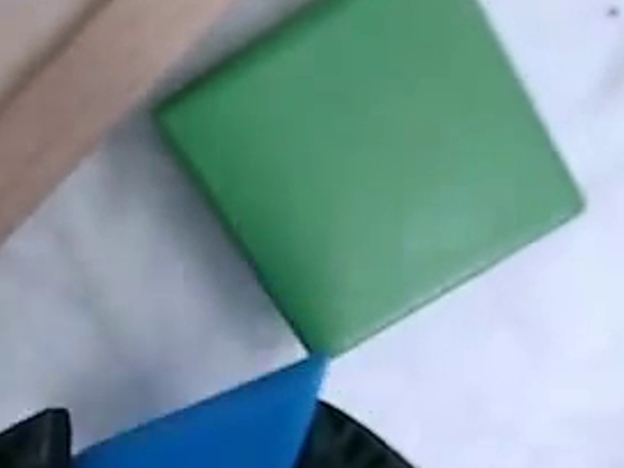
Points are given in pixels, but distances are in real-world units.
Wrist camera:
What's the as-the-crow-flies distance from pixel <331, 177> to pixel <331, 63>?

~0.5 in

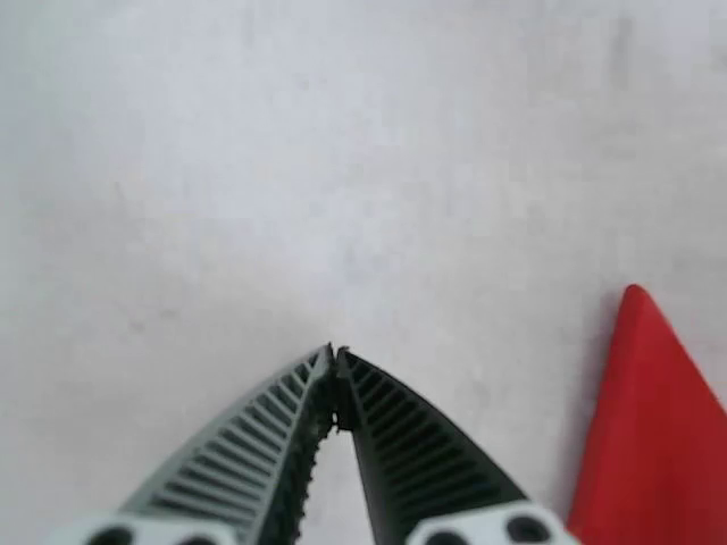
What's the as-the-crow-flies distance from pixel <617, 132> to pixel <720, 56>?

~1.0 in

